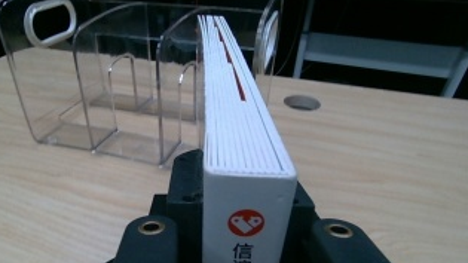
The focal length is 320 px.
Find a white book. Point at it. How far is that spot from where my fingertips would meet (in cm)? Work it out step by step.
Where the fingertips would meet: pixel (225, 186), depth ≈ 11.2 cm
White book: pixel (245, 174), depth ≈ 6.3 cm
Forward = object depth − fingertip depth = 6.3 − 11.2 = -4.9 cm
Right of the fingertips ≈ 0.0 cm
Down from the fingertips ≈ -0.5 cm
Straight-line distance = √(forward² + right² + down²) = √((-4.9)² + 0.0² + (-0.5)²) = 4.9 cm
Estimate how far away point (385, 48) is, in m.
1.609
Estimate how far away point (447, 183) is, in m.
0.305
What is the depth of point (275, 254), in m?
0.072
